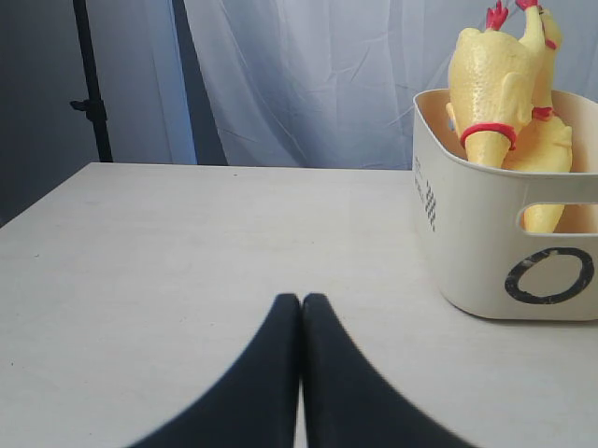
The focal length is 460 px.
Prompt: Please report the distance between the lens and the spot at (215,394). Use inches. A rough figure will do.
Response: Its depth is about 3 inches.

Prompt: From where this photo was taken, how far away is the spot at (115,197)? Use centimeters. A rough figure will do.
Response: The camera is 63 centimeters from the spot at (115,197).

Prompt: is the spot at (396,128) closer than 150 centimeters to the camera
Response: Yes

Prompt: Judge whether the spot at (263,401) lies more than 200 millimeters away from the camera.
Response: No

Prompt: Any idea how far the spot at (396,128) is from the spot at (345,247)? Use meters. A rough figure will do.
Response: Just about 0.39 meters.

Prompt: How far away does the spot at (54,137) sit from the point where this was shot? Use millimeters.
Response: Roughly 1037 millimeters from the viewpoint.

